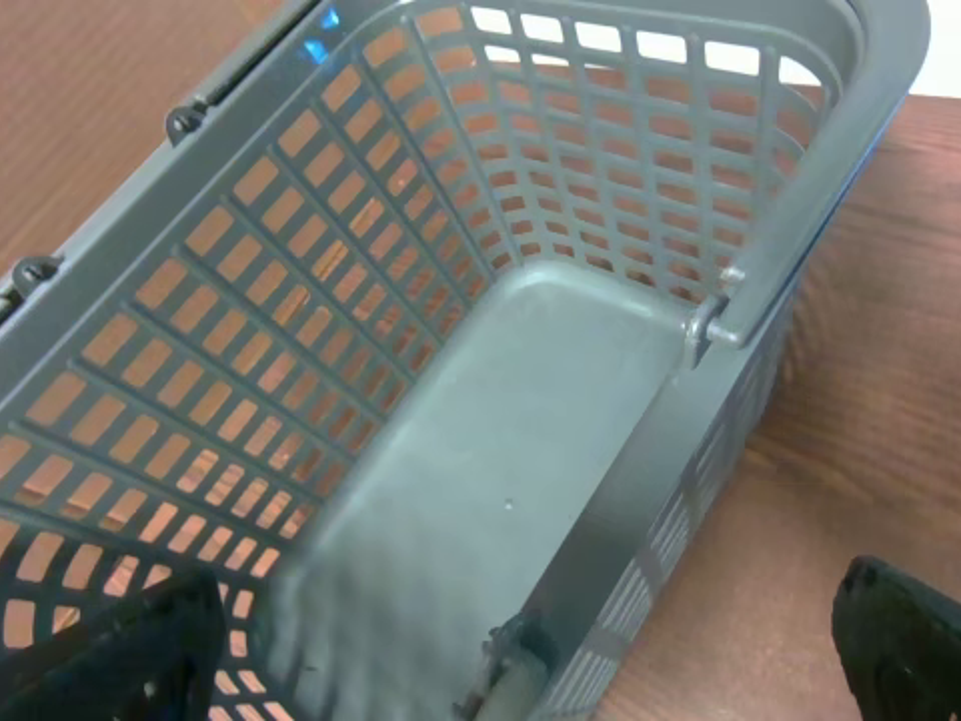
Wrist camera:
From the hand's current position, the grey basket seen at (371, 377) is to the left.
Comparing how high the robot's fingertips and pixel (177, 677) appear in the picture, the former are higher.
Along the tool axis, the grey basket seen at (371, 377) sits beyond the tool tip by 34.3 cm.
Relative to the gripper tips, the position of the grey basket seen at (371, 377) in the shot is higher.
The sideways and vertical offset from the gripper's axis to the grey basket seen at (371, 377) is 11.1 cm left and 14.3 cm down.
